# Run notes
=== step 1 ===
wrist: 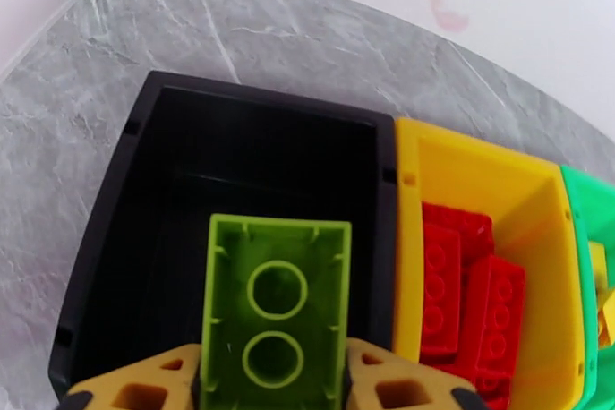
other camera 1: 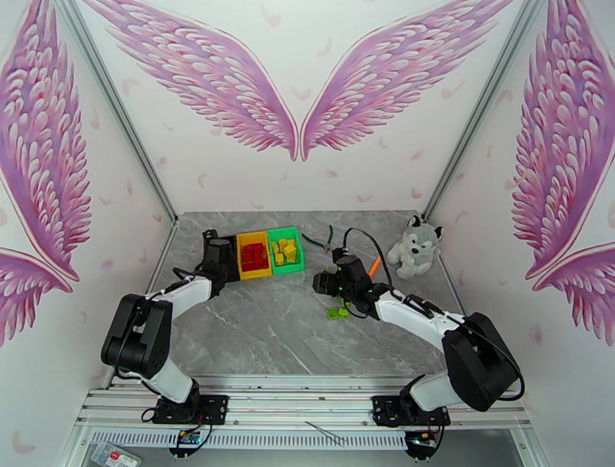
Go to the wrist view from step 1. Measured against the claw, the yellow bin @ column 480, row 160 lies right.
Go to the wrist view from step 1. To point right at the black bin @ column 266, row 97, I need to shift 0 cm left and 4 cm up.
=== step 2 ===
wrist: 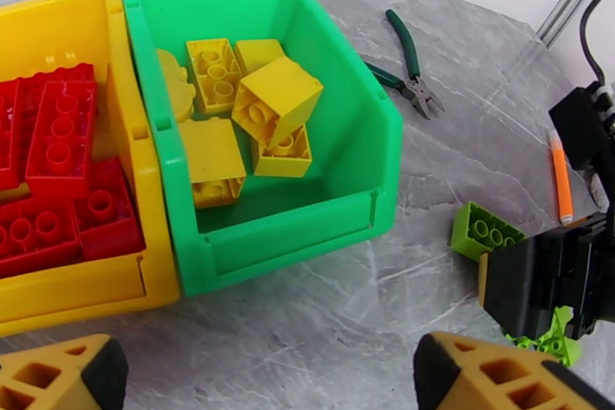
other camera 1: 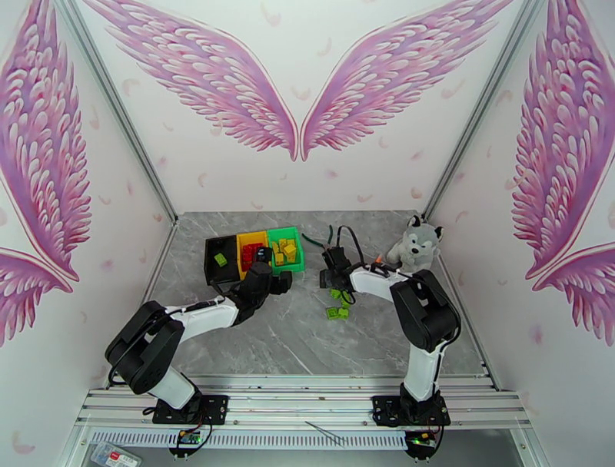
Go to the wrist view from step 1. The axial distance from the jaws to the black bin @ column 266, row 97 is 11 cm.
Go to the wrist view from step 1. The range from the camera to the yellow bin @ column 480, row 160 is 17 cm.
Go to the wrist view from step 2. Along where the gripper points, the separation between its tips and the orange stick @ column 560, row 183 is 21 cm.
